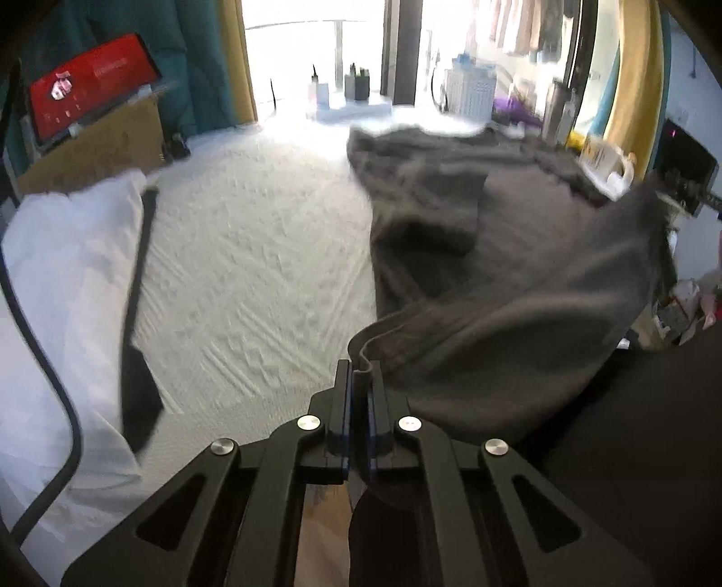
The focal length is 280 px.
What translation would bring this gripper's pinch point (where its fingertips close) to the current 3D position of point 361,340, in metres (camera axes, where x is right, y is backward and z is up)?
(0.002, -0.016, 0.012)

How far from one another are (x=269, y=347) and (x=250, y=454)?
0.092 meters

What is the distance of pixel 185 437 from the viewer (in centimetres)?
11.5

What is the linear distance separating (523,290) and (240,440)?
20.0cm

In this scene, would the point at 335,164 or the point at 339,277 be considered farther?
the point at 335,164

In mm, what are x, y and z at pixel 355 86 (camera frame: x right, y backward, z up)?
(-4, -433, 419)

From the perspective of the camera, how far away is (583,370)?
0.119 meters

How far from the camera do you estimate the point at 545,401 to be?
0.380ft

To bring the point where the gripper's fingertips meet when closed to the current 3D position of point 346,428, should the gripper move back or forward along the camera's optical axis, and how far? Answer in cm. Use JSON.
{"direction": "back", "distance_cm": 5.4}

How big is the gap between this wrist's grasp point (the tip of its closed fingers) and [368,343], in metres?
0.017

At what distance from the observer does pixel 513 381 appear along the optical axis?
5.01 inches

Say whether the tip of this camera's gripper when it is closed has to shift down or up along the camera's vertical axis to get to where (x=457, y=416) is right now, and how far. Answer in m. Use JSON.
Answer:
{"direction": "down", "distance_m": 0.022}

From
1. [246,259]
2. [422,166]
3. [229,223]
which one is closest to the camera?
[246,259]

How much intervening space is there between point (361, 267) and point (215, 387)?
0.418 ft

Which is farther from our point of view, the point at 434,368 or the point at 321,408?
the point at 434,368

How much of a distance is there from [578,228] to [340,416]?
0.319 m

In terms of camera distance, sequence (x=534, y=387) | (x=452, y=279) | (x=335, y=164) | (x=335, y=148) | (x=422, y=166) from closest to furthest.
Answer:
(x=534, y=387), (x=452, y=279), (x=422, y=166), (x=335, y=164), (x=335, y=148)

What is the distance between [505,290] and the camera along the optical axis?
0.559 feet

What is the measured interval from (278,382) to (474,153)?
0.374m

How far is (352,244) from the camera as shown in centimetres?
21.5

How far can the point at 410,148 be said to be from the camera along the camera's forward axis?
0.316 metres

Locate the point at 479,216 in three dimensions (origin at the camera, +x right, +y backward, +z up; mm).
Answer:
(115, -236, 76)

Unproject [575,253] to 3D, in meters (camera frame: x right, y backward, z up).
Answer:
(0.211, -0.205, 0.043)

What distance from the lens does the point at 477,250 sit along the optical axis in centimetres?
20.3

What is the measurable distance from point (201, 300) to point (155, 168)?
1.108ft

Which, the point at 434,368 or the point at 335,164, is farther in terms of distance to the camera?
the point at 335,164

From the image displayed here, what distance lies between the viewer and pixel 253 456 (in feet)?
0.220
